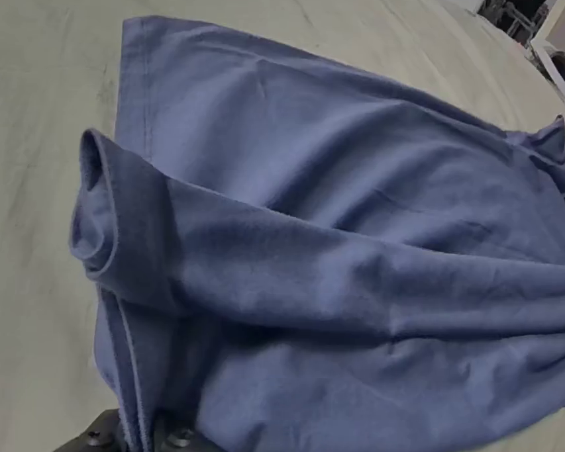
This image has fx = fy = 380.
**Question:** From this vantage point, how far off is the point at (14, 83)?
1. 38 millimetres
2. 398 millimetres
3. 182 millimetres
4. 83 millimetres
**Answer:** 3. 182 millimetres

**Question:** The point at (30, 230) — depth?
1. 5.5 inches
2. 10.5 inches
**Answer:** 1. 5.5 inches

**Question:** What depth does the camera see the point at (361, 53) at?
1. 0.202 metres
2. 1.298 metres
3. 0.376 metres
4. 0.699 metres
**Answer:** 3. 0.376 metres

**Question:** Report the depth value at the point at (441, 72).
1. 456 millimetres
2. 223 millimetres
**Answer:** 1. 456 millimetres

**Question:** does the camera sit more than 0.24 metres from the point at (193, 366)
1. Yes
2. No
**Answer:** 2. No

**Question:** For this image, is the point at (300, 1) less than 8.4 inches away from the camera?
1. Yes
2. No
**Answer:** 2. No

